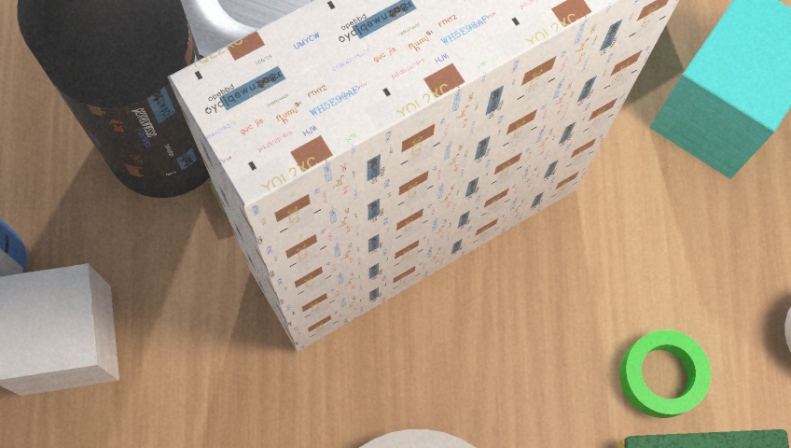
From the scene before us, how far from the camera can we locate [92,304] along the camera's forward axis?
646 millimetres

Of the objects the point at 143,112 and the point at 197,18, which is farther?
the point at 197,18

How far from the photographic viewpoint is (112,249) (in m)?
0.713

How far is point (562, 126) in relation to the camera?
562 millimetres

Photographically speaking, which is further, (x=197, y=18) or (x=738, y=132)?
(x=197, y=18)

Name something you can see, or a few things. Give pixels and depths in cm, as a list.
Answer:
- block (56, 330): 63.9 cm

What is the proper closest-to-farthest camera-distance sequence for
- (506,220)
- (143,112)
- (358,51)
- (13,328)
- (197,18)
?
(358,51) → (143,112) → (13,328) → (506,220) → (197,18)

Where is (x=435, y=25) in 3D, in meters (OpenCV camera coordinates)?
(0.015, -0.074, 0.433)

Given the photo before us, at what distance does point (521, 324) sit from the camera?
0.704 metres

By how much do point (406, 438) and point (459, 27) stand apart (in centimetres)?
30.0

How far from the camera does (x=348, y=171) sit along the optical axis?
441mm

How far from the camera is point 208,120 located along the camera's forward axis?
421 millimetres

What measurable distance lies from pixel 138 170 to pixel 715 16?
38.5 cm

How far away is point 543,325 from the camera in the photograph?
0.704 m

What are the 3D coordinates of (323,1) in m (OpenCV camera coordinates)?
(-0.027, -0.083, 0.435)

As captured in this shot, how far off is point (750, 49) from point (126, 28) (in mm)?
352

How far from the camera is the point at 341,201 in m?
0.471

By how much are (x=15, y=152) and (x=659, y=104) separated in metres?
0.410
